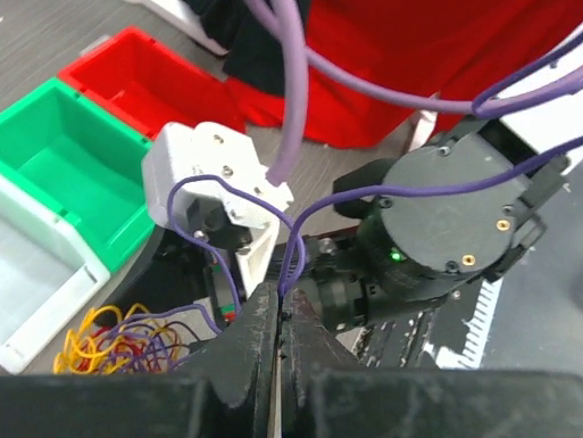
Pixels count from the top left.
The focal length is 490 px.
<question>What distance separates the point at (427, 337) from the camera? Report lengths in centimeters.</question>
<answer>The point at (427, 337) sits about 56.1 cm away.</answer>
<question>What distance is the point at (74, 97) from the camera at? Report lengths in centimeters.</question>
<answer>I'd estimate 51.2 cm.</answer>
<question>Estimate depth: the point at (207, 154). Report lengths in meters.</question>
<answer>The depth is 0.193 m.</answer>
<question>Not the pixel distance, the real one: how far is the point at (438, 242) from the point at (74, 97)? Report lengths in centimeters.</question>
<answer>I get 45.1 cm.</answer>
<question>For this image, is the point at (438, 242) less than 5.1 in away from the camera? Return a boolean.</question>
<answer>False</answer>
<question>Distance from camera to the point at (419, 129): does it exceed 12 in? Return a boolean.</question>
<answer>True</answer>
